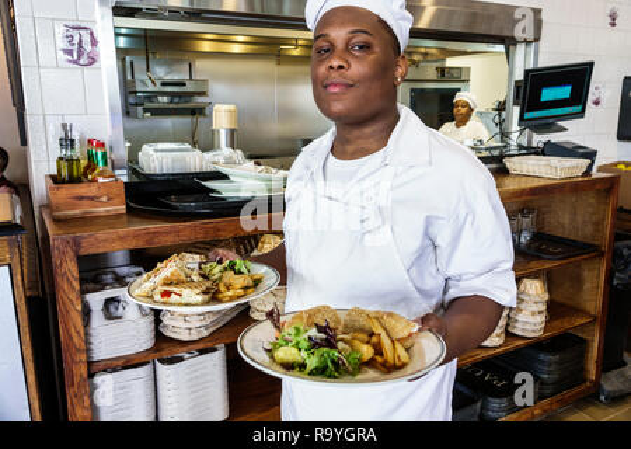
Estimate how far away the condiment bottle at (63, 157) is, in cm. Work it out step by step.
Endpoints: (65, 138), (61, 181)
True size ~ 17.4 cm
Apparent size = sqrt((65 - 61)**2 + (181 - 138)**2) = 43 px
Focal length ~ 520 px
Depth = focal length * true size / apparent size = 520 * 17.4 / 43 = 210.4 cm
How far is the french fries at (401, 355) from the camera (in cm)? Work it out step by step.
Endpoints: (396, 340), (400, 367)
True size ~ 5.6 cm
Apparent size = sqrt((400 - 396)**2 + (367 - 340)**2) = 27 px
Depth = focal length * true size / apparent size = 520 * 5.6 / 27 = 107.9 cm
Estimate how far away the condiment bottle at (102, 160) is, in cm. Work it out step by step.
Endpoints: (102, 140), (103, 181)
True size ~ 16.4 cm
Apparent size = sqrt((103 - 102)**2 + (181 - 140)**2) = 41 px
Depth = focal length * true size / apparent size = 520 * 16.4 / 41 = 208.0 cm
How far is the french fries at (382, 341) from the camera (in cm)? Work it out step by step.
Endpoints: (373, 316), (391, 368)
True size ~ 11.2 cm
Apparent size = sqrt((391 - 373)**2 + (368 - 316)**2) = 55 px
Depth = focal length * true size / apparent size = 520 * 11.2 / 55 = 105.9 cm
